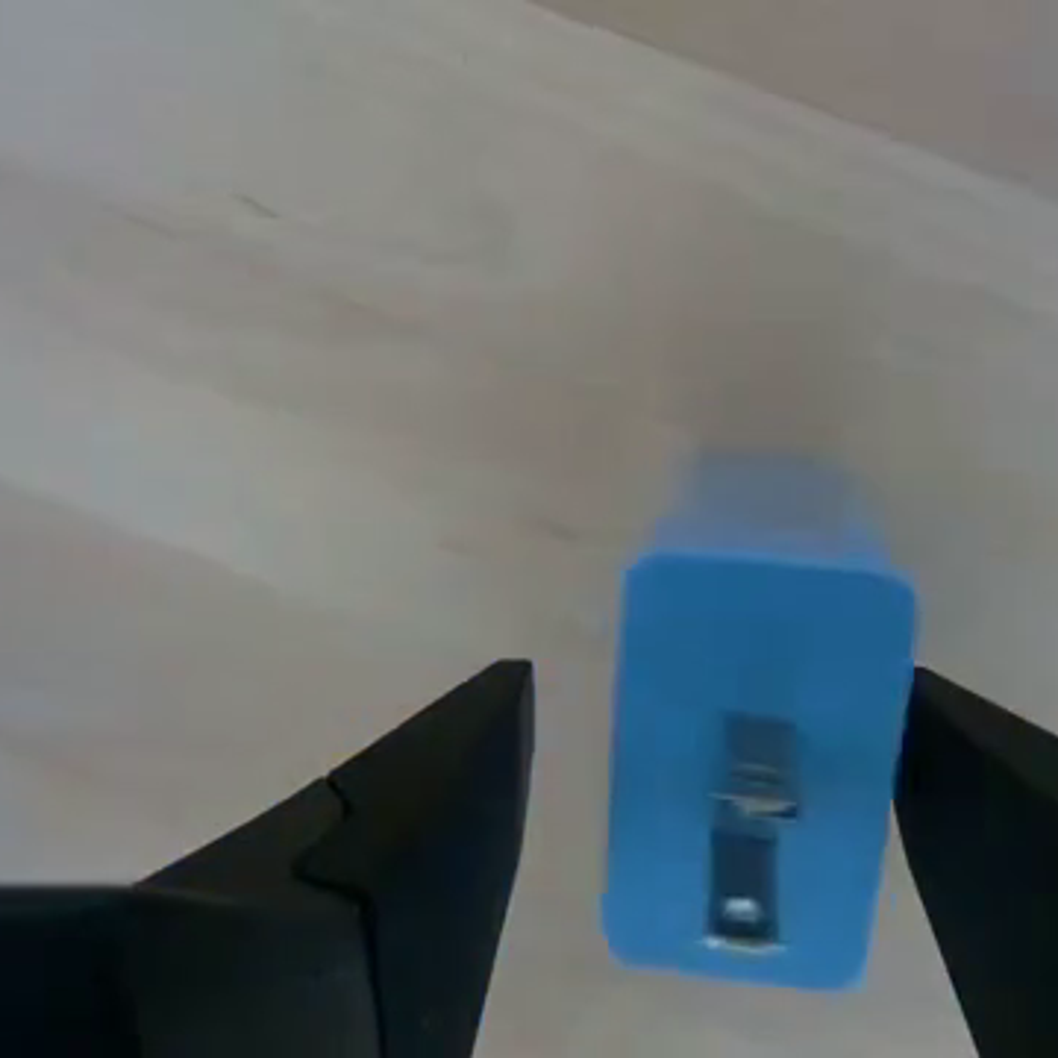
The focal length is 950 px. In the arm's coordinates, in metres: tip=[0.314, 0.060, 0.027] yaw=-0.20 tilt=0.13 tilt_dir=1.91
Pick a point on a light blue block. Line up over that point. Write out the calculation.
Light blue block: pixel (768, 601)
Going straight down, the gripper lands at: (705, 704)
Error right in the image ~ 0.005 m
Error up in the image ~ 0.018 m
Image right, in the arm's axes = (cos(yaw), sin(yaw)) = (cos(-0.20), sin(-0.20)) = (0.980, -0.199)
Image up, in the arm's axes = (-sin(yaw), cos(yaw)) = (0.199, 0.980)
Move = error right * image right + error up * image up = 0.005 * (0.980, -0.199) + 0.018 * (0.199, 0.980) = (0.008, 0.017) m
Target = tip + move = (0.314, 0.060) + (0.008, 0.017) = (0.322, 0.077) m
Length of the move = sqrt(0.008**2 + 0.017**2) = 0.019 m
Already lined up (within 0.02 m)? 0.019 < 0.02, so yes
